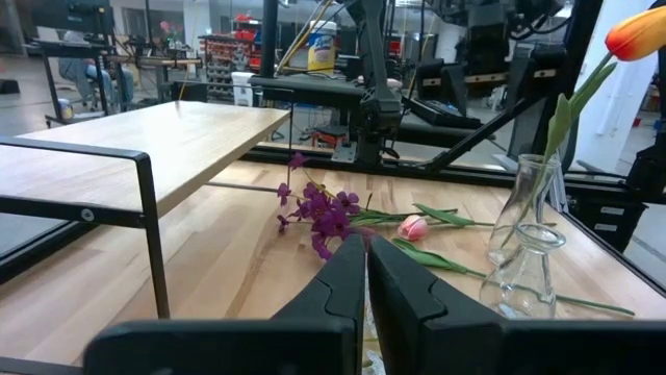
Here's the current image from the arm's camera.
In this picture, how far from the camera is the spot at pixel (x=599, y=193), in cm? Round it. ~74 centimeters.
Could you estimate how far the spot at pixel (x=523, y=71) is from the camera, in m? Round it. ~0.44 meters.
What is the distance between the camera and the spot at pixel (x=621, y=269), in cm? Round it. ~46 centimeters.
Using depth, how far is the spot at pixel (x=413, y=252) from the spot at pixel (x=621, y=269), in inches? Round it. ~12 inches.
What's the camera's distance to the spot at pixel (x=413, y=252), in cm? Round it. ~45 centimeters.
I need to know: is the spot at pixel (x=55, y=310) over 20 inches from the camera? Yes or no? No.
